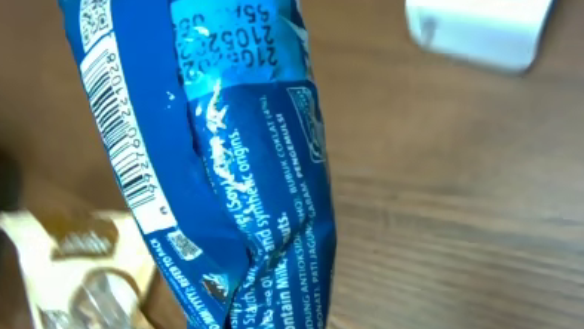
Out of the surface at (x=188, y=105) and the surface at (x=535, y=249), the one further from the camera is the surface at (x=535, y=249).
Given the surface at (x=248, y=168) and the surface at (x=541, y=199), the farther one from the lens is the surface at (x=541, y=199).
The camera is separated from the surface at (x=377, y=48) by 396 millimetres.
Measured from the camera, the surface at (x=91, y=224) is 436 millimetres away.
